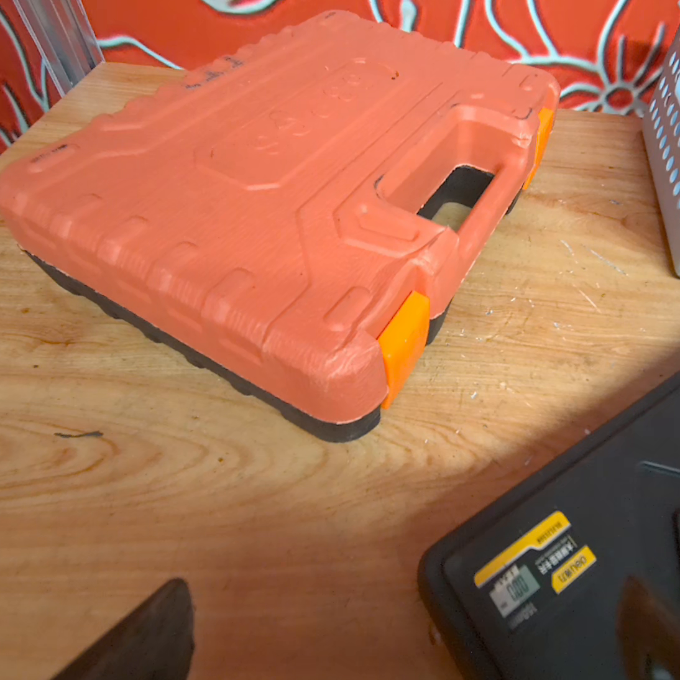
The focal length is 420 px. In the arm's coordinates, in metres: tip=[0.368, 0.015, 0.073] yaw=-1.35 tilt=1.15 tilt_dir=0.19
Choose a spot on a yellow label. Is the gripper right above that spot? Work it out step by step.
Yellow label: at (554, 524)
Going straight down, the gripper lands at: (392, 635)
Error right in the picture: about 0.053 m
Error up in the picture: about 0.028 m
Picture right, in the arm's axes = (cos(yaw), sin(yaw)) = (cos(-1.35), sin(-1.35)) = (0.219, -0.976)
Picture up, in the arm's axes = (-sin(yaw), cos(yaw)) = (0.976, 0.219)
Move = error right * picture right + error up * picture up = 0.053 * (0.219, -0.976) + 0.028 * (0.976, 0.219) = (0.039, -0.046) m
Target = tip + move = (0.368, 0.015) + (0.039, -0.046) = (0.407, -0.031) m
Length of the move = sqrt(0.039^2 + (-0.046)^2) = 0.060 m
Lined up (within 0.02 m)? 0.060 >= 0.02, so no
